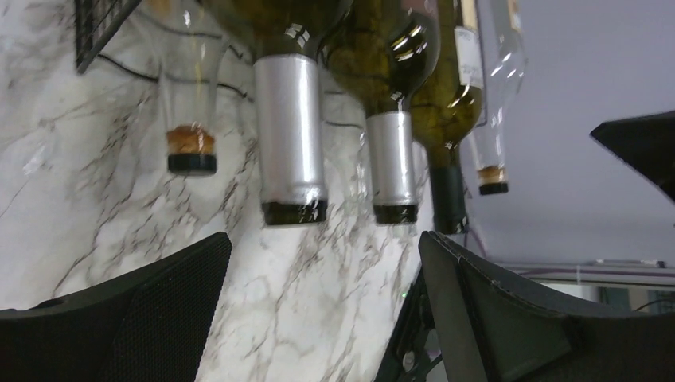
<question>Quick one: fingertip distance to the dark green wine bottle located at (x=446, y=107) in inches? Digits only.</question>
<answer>6.8</answer>
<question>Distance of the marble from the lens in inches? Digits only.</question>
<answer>8.6</answer>
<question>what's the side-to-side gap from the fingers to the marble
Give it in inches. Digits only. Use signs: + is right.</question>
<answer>-5.7</answer>
